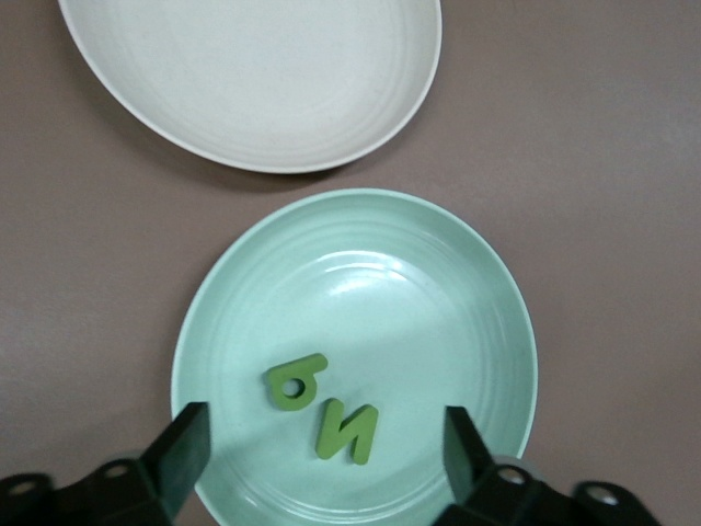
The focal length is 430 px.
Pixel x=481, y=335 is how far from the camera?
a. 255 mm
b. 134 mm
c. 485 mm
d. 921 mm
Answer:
a
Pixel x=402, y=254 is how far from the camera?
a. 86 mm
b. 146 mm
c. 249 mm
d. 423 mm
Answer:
c
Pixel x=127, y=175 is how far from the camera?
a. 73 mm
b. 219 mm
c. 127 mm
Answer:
b
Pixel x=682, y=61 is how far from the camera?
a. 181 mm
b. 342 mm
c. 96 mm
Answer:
b
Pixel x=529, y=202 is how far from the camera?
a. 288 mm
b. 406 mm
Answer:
a
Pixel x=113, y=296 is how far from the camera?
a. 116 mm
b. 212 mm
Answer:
b
